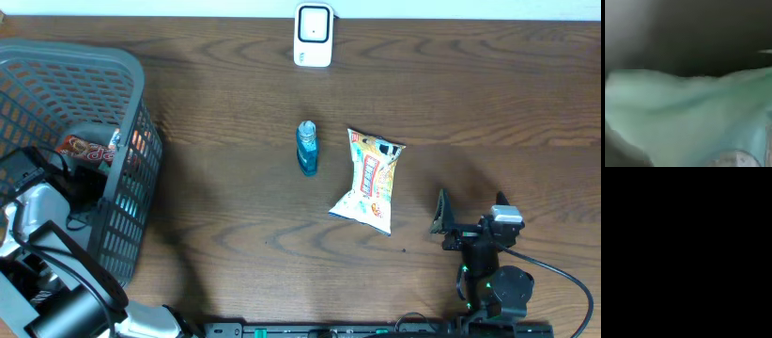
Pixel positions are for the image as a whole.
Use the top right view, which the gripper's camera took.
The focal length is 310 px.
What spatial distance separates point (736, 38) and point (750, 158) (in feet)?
0.103

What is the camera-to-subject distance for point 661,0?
0.073 m

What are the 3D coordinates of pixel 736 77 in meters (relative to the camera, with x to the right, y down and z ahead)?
(0.011, -0.001, 0.069)

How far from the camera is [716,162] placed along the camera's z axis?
6.5cm

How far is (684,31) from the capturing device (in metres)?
0.077

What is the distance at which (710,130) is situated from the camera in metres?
0.066

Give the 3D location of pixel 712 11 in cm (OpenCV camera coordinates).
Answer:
(0.6, -1.8, 7.6)

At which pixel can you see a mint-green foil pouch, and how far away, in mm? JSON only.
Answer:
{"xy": [747, 135], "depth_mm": 65}

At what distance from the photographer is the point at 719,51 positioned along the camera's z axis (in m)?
0.080

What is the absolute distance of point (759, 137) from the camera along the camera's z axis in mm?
65

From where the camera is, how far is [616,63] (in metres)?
0.077

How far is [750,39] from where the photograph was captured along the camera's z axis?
8.0cm
